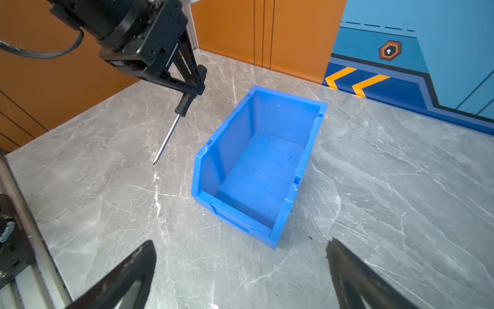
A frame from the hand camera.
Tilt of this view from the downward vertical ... 39°
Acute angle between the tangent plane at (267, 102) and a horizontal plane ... 87°
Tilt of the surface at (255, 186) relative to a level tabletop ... 0°
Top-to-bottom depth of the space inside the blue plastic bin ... 109 mm
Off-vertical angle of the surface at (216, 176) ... 1°
